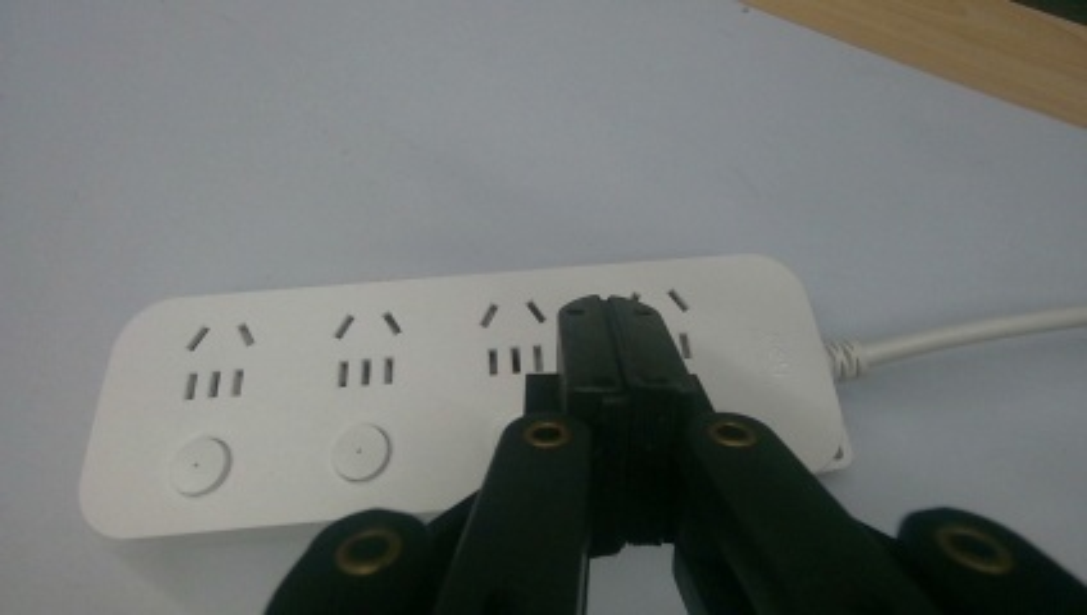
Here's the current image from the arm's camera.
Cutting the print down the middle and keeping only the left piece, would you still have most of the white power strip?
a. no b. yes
b
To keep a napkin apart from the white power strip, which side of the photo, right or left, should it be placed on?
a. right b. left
a
